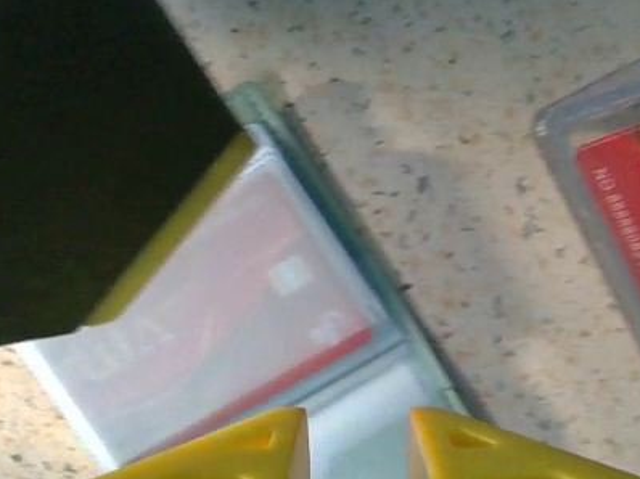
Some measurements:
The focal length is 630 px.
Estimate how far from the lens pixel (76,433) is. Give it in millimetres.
It's 187 mm away.

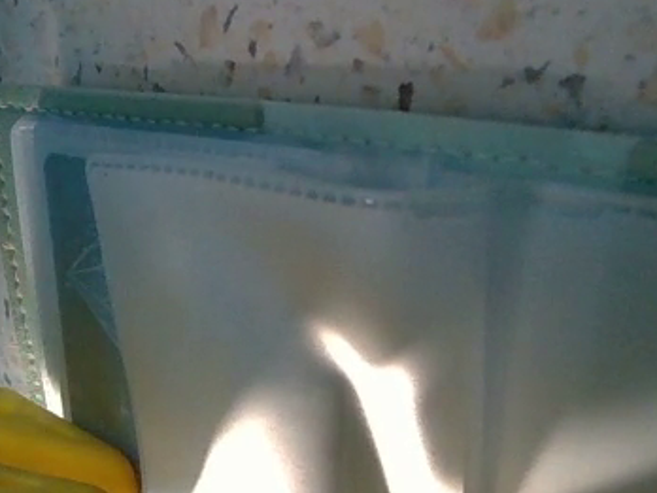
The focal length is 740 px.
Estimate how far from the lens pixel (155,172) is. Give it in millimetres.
It's 98 mm away.

